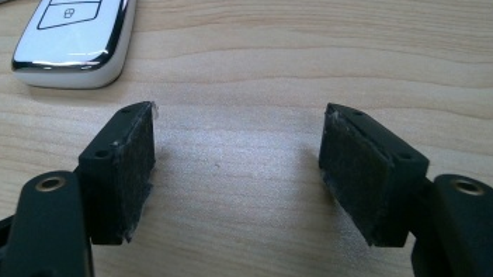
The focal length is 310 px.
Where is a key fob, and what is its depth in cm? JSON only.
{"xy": [69, 55], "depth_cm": 11.2}
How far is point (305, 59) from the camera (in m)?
0.132
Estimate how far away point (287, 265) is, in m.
0.095
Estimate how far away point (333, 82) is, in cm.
12.7
